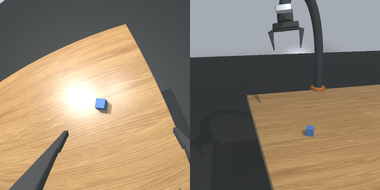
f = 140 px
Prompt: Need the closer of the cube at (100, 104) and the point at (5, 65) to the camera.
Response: cube at (100, 104)

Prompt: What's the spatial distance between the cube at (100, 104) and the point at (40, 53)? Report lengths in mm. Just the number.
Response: 1418

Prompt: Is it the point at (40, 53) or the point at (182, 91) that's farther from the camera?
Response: point at (40, 53)

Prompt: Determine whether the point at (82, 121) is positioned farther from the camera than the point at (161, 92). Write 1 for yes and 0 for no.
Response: 0

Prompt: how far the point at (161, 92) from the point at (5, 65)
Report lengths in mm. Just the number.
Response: 1993

